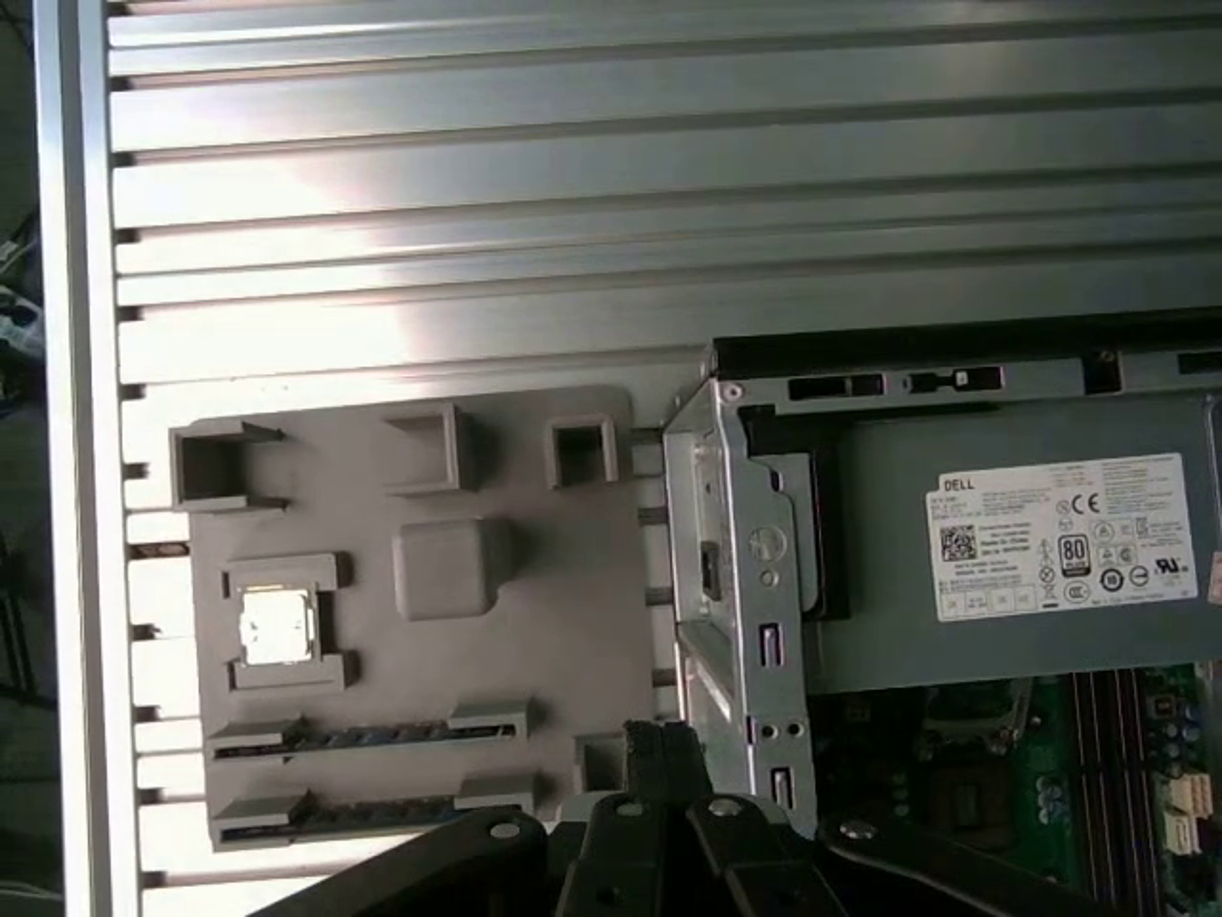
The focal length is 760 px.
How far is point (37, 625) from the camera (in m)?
1.18
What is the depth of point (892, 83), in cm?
38.9
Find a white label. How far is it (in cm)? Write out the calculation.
Pixel: (1028, 539)
Opposite edges: (1054, 465), (1067, 608)
Span in pixels = √((1067 - 1054)² + (608 - 465)²) = 144 px
True span ≈ 4.2 cm
Distance = focal length × true span / span in pixels = 760 × 4.2 / 144 = 22.2 cm
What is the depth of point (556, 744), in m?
0.36
